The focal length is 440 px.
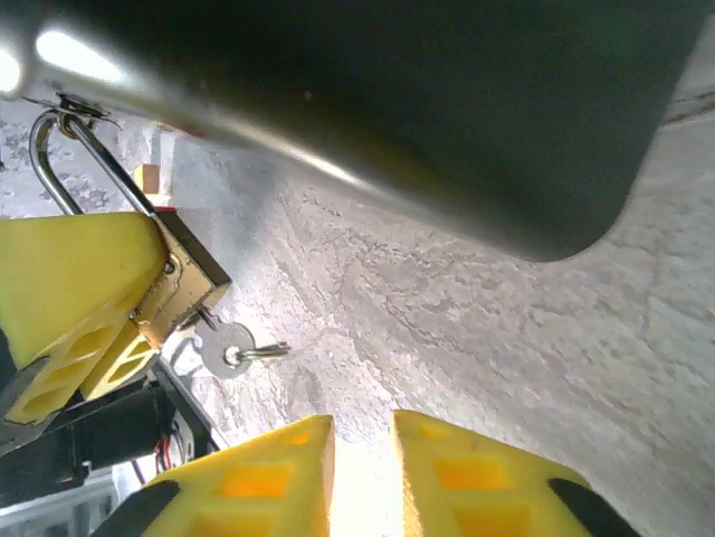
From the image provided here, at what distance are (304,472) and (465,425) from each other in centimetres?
8.0

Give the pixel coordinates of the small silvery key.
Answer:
(225, 350)

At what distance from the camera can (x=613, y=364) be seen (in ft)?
0.326

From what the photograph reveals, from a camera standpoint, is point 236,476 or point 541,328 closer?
point 236,476

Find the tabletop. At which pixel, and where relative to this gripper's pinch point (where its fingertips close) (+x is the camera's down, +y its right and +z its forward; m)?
(480, 337), offset (-0.015, 0.035, 0.035)

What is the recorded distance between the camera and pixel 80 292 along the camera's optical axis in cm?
9.9

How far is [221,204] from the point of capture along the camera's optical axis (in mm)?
288

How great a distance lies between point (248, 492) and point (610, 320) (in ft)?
0.279

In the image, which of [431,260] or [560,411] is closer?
[560,411]

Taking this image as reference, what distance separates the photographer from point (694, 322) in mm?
87

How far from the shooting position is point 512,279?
0.393ft

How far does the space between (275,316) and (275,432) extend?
0.152 metres

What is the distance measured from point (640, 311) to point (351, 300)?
0.346 feet

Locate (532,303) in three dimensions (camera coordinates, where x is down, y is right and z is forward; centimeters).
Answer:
(0.9, 4.6, 11.5)

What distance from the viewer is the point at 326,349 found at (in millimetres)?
193

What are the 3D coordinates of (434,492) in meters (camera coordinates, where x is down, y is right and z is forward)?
(0.032, 0.011, 0.061)

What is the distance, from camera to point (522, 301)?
117 millimetres

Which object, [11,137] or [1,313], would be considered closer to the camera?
[1,313]

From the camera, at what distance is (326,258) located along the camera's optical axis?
191mm
